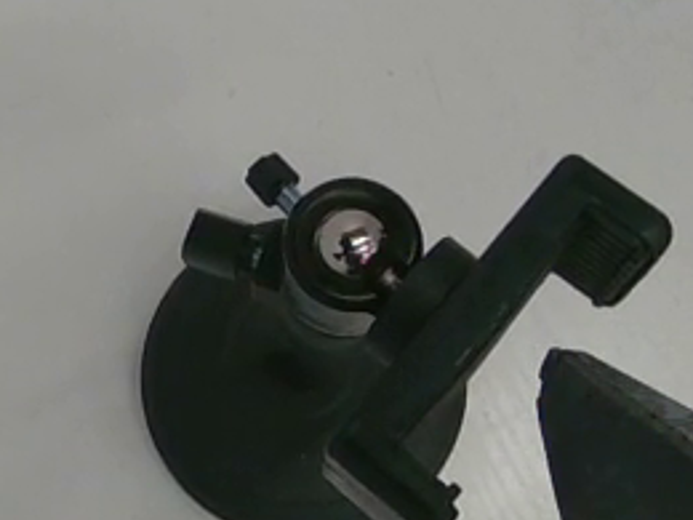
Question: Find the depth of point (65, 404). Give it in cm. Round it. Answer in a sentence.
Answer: Measured from the camera, point (65, 404) is 36cm away.

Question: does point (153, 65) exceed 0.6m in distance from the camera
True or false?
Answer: False

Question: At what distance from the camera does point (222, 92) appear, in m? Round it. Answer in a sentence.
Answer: From the lens, point (222, 92) is about 0.40m away.

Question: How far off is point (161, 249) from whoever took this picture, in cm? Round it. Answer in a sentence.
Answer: Point (161, 249) lies at roughly 38cm from the camera.

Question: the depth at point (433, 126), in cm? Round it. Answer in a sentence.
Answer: In camera coordinates, point (433, 126) has a depth of 40cm.

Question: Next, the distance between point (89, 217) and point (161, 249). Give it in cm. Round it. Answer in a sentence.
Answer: The direct distance between point (89, 217) and point (161, 249) works out to 3cm.

